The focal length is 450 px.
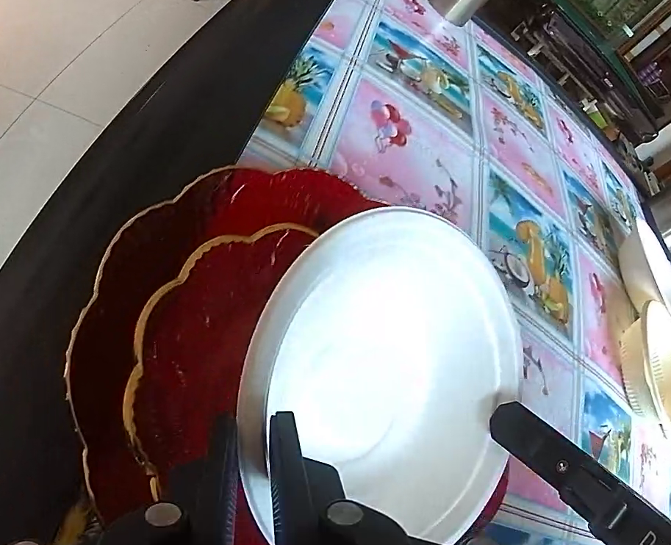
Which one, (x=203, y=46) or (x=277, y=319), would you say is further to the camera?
(x=203, y=46)

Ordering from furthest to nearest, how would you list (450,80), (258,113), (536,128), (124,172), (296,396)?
(536,128)
(450,80)
(258,113)
(124,172)
(296,396)

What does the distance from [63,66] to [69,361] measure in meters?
1.38

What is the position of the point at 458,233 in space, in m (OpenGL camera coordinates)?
(0.047, 0.015, -0.169)

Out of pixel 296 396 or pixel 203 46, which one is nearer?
pixel 296 396

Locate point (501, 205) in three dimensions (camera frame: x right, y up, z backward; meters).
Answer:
(0.151, 0.061, -0.388)

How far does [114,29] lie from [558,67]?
6.497 ft

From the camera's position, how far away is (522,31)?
192.5 centimetres

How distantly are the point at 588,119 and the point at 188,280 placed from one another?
83.4 cm

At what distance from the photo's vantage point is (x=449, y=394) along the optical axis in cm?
18.6

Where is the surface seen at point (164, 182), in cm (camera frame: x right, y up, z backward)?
(-8.6, 4.7, -21.7)

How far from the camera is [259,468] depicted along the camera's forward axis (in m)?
0.11

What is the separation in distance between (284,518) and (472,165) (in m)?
0.37

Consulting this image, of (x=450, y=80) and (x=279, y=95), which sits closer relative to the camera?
(x=279, y=95)

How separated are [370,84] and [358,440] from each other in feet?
0.97

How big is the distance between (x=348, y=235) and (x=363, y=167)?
176mm

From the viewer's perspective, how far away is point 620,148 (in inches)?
75.47

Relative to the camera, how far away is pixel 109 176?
0.664 feet

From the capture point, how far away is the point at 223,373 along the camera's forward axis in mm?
172

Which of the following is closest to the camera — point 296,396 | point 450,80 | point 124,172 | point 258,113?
point 296,396

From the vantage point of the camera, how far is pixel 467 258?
6.81 inches

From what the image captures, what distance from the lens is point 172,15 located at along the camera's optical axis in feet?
4.66

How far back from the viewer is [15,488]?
0.406 ft
